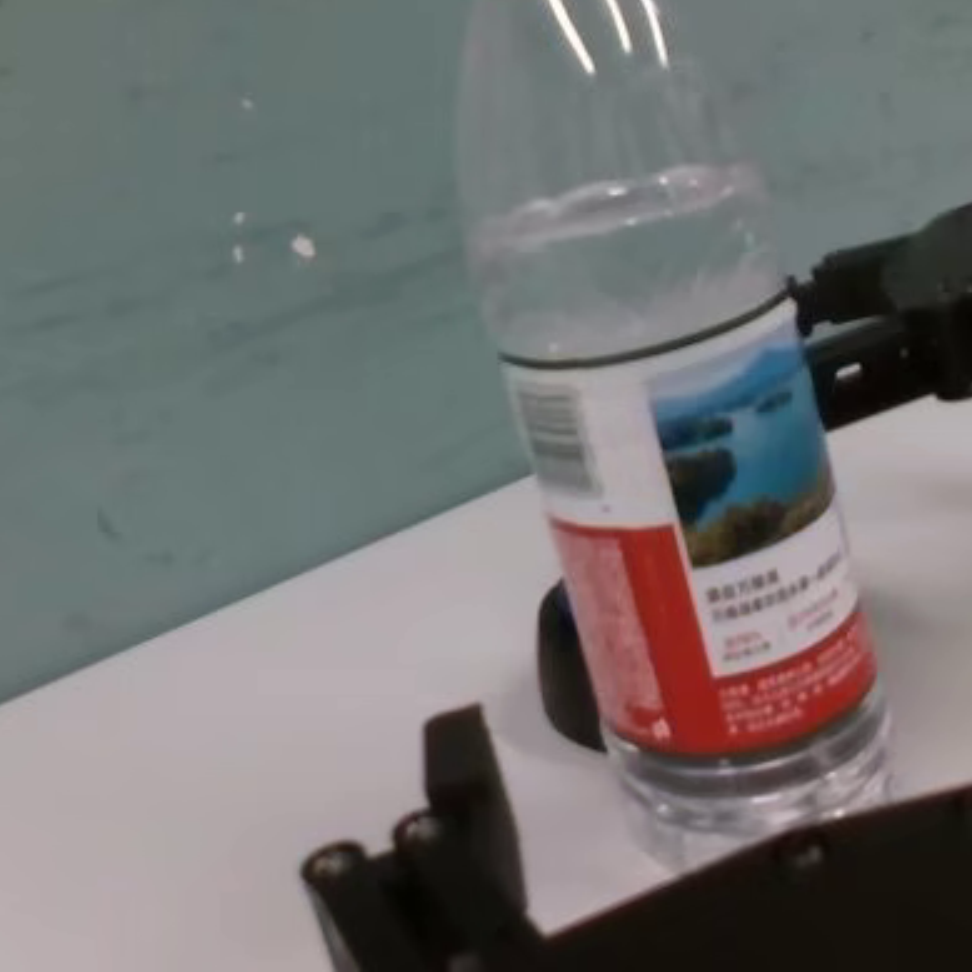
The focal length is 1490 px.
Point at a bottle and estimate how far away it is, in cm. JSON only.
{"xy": [630, 283], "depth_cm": 28.8}
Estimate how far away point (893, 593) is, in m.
0.449
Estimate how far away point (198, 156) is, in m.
0.559
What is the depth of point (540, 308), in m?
0.299
